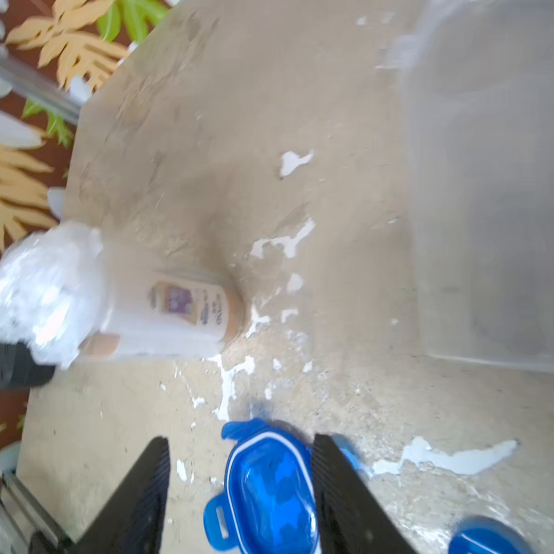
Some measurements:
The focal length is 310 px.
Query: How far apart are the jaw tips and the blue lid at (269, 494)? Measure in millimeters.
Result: 161 mm
